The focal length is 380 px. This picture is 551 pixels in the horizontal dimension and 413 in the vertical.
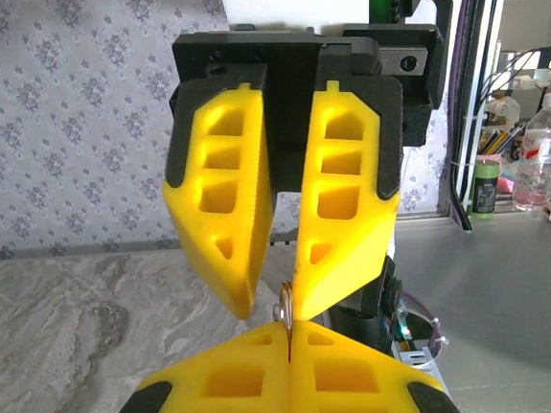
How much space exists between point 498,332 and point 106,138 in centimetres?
71.2

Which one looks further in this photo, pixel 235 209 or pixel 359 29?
pixel 359 29

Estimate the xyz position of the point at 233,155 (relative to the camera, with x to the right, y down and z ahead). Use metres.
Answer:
(-0.012, -0.015, 0.108)

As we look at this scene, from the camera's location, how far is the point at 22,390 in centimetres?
47.1

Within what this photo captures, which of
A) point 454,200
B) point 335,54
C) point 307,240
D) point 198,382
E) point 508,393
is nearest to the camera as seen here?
point 198,382

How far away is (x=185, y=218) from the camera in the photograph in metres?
0.099

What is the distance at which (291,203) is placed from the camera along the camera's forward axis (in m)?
0.765

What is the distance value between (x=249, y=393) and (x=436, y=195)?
2.492 feet

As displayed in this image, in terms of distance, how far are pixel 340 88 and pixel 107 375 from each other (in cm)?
50.6

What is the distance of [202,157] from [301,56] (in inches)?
1.97

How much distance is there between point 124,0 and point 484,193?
28.33 inches

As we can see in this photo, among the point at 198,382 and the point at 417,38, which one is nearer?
the point at 198,382

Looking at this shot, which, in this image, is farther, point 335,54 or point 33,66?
point 33,66

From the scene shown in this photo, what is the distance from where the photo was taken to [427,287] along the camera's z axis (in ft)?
1.888

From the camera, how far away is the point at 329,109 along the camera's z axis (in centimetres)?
10.8

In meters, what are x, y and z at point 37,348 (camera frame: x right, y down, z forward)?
(-0.334, 0.199, 0.530)

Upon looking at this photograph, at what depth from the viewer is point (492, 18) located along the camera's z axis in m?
0.580

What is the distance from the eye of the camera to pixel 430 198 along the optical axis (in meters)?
0.758

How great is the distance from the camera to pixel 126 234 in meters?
0.803

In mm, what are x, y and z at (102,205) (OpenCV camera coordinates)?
(-354, -2, 770)

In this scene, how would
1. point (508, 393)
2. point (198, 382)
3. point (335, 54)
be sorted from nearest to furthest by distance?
1. point (198, 382)
2. point (335, 54)
3. point (508, 393)

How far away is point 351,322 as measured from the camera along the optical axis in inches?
17.13

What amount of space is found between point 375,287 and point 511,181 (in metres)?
0.602
